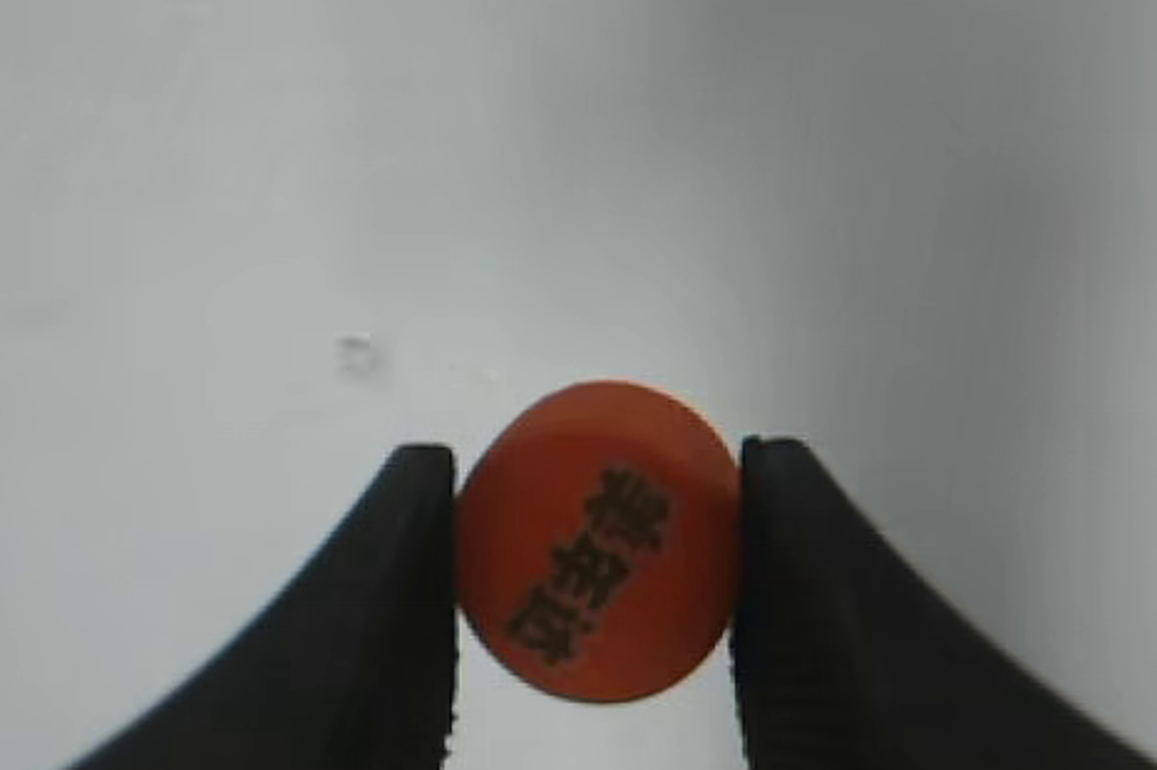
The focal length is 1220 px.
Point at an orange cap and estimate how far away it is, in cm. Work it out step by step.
Pixel: (597, 575)
Endpoints: (593, 704), (601, 381)
Size in the image = sqrt((601 - 593)^2 + (704 - 381)^2) = 323 px
Actual size: about 3.1 cm
Distance from the camera = focal length * actual size / size in the image = 1220 * 3.1 / 323 = 11.7 cm
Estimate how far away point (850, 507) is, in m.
0.105
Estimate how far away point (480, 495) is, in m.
0.116
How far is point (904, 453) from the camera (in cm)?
23.1
